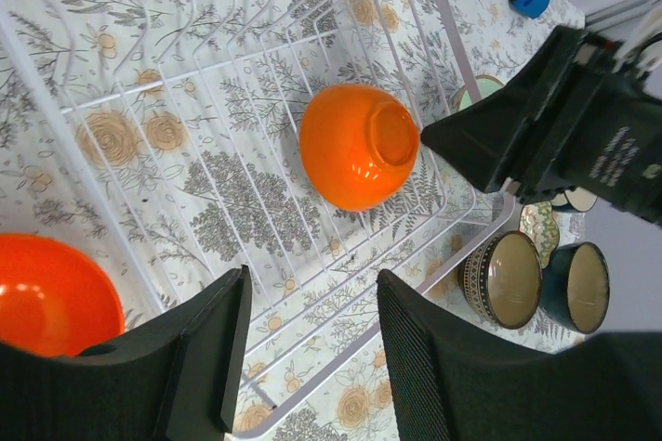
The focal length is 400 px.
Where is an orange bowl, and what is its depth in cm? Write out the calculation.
Location: (360, 132)
Edges: (312, 100), (399, 187)
Apparent size = √((399 - 312)² + (187 - 100)²) = 123 px
Physical size ≈ 10.6 cm
Depth = focal length × physical size / apparent size = 400 × 10.6 / 123 = 34.5 cm
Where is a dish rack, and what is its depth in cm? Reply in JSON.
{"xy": [237, 69], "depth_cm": 34.1}
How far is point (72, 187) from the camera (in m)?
0.273
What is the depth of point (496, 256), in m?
0.436
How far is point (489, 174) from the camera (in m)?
0.257
